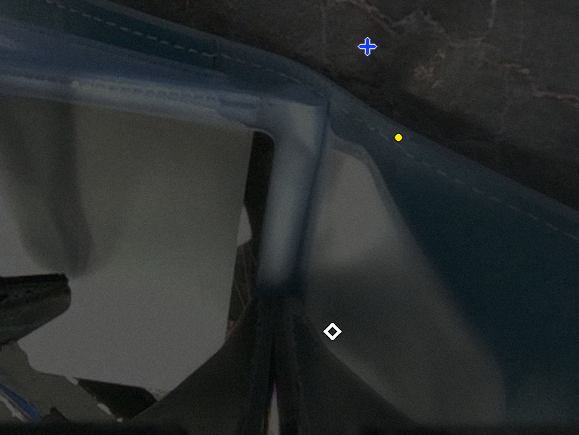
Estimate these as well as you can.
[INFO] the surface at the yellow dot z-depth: 11.1 cm
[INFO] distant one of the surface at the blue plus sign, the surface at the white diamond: the surface at the white diamond
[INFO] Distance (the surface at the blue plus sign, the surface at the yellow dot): 1.6 cm
